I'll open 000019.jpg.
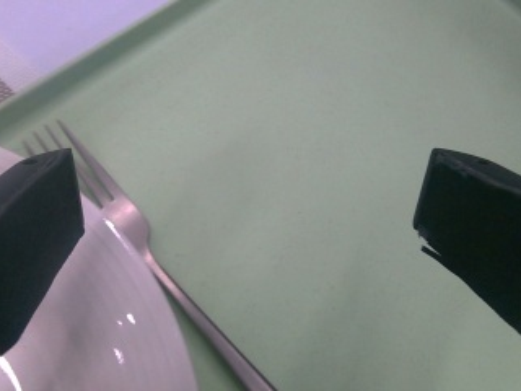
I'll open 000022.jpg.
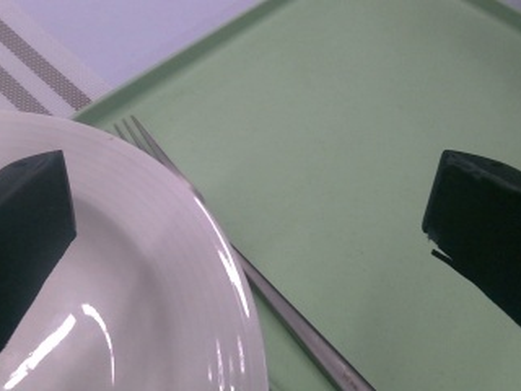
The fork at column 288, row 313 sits 16 centimetres from the camera.
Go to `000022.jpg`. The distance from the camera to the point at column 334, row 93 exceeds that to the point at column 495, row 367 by 6 centimetres.
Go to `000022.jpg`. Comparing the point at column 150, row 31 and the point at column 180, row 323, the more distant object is the point at column 150, row 31.
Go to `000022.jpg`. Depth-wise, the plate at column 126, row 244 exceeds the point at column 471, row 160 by 6 centimetres.
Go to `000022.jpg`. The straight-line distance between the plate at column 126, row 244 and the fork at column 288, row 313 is 8 centimetres.
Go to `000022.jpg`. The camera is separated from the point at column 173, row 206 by 15 centimetres.
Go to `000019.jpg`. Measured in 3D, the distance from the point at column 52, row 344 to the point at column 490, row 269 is 12 centimetres.
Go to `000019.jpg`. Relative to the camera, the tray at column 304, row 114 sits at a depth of 20 centimetres.
